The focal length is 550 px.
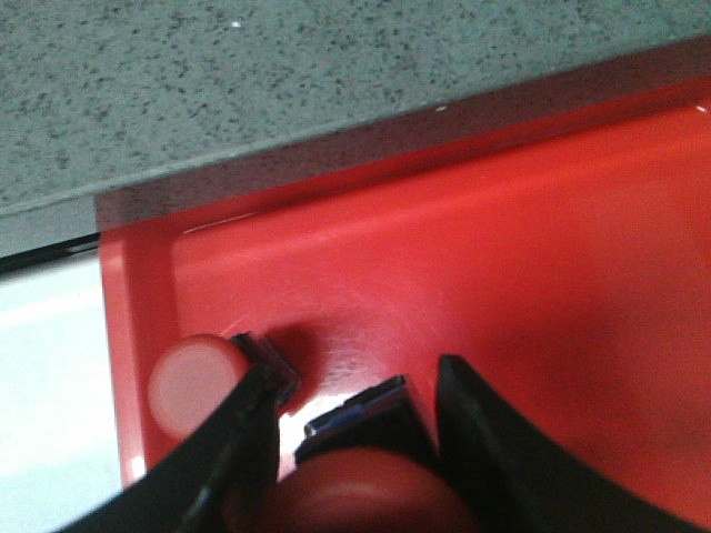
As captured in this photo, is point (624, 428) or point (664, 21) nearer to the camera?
point (664, 21)

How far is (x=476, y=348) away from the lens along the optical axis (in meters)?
0.26

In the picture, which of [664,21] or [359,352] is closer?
[664,21]

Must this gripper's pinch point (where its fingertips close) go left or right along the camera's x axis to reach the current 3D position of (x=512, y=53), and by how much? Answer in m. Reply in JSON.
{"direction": "right", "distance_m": 0.054}

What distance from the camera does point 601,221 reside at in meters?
0.26

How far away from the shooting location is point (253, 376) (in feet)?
0.34

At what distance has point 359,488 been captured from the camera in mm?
86

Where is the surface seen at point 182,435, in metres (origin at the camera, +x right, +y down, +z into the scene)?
(-0.061, 0.065, 0.197)

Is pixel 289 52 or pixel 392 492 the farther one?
pixel 289 52

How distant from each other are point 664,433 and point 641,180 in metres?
0.12

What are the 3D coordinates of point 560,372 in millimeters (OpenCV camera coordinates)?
(96, 54, 252)

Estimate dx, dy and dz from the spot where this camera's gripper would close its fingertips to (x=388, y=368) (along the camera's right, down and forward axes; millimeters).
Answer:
(14, 22, 144)

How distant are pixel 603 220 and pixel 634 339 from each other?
0.187 ft

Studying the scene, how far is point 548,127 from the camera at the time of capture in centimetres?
25.5

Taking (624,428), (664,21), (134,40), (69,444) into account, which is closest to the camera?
(664,21)

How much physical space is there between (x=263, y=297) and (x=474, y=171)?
0.12m

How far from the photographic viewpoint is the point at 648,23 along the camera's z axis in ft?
0.62

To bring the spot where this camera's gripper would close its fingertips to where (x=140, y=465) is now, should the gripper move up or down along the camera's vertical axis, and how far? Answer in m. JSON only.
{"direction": "down", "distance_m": 0.061}

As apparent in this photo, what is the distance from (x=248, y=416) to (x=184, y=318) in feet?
0.67

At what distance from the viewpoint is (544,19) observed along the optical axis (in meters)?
0.20

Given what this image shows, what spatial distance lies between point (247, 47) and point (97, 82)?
60 millimetres

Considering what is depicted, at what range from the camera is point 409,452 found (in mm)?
106

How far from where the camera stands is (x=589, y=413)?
0.25m

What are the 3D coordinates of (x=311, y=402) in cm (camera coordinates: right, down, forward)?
(-1.9, 7.1, 26.1)

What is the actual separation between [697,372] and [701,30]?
0.14 m

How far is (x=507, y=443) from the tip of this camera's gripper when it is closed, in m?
0.04

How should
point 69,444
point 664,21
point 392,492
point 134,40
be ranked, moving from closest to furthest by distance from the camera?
point 392,492, point 664,21, point 134,40, point 69,444
